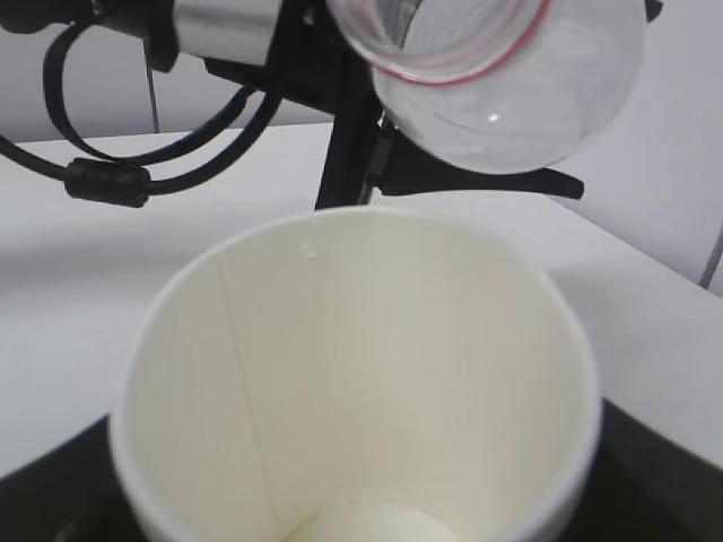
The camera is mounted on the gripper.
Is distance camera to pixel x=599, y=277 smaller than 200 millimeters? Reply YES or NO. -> NO
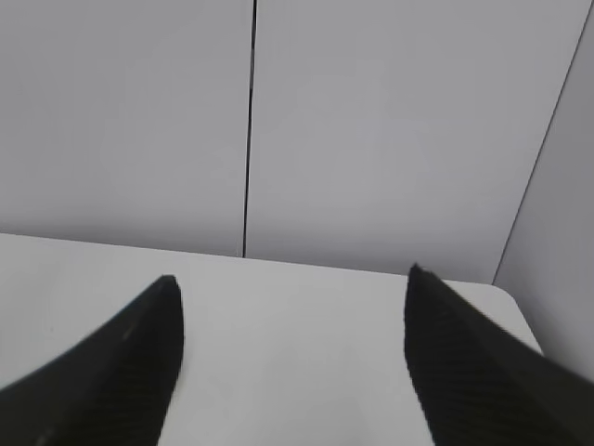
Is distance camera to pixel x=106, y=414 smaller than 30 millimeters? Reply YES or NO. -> NO
